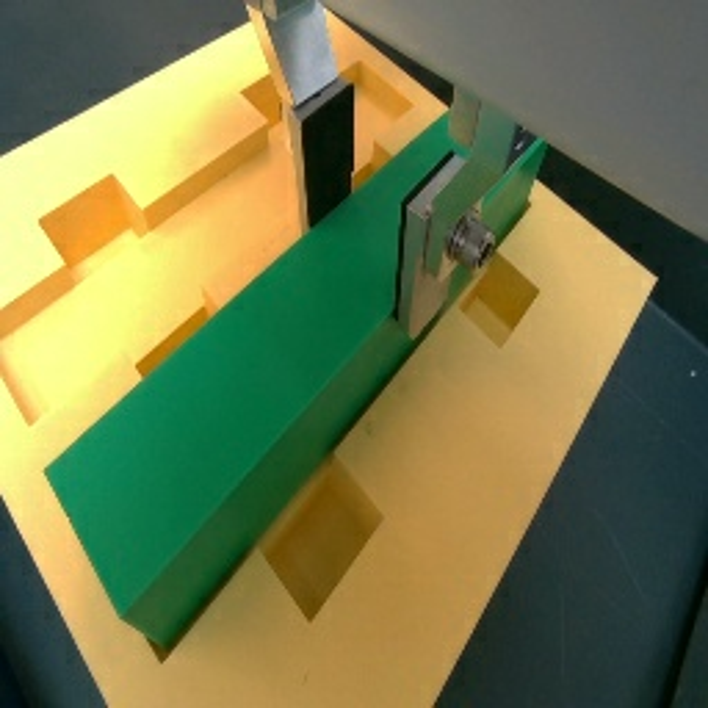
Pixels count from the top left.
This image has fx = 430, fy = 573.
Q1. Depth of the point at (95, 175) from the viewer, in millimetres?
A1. around 184 mm

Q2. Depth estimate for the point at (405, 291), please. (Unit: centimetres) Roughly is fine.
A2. around 12 cm

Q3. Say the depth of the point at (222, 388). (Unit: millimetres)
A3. around 117 mm

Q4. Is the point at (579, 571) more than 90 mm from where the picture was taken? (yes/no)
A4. yes

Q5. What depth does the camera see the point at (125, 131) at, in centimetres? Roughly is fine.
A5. around 20 cm

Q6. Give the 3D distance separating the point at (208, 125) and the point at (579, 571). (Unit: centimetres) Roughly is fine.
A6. around 23 cm

